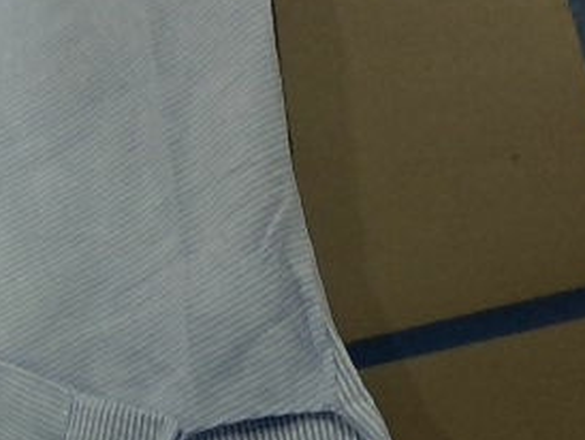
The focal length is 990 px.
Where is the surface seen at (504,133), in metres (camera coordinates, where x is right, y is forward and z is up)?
(0.070, 0.346, 0.028)

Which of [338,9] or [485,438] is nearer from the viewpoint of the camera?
[485,438]

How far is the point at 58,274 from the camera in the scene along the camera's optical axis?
1.216ft

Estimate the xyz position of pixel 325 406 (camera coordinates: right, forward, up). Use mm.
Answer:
(11, 335, -63)

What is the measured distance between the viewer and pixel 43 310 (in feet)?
1.214

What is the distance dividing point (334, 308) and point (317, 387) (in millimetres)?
30

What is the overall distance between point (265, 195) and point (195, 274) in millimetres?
38

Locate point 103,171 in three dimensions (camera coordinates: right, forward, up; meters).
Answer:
(-0.072, 0.373, 0.019)

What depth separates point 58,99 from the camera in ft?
1.253

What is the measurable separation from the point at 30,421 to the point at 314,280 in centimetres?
12.2

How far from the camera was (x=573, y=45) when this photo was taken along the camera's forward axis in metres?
0.346

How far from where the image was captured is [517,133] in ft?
1.134

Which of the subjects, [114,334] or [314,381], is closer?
[314,381]

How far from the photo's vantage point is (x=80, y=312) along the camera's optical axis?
0.366 metres

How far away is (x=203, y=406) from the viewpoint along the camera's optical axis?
34.8cm

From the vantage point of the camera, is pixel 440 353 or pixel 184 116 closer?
pixel 440 353

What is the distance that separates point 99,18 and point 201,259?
105mm

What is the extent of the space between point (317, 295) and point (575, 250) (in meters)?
0.085

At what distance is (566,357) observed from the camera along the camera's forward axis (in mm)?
333

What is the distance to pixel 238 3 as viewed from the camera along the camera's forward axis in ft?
1.197

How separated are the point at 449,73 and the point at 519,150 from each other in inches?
1.41
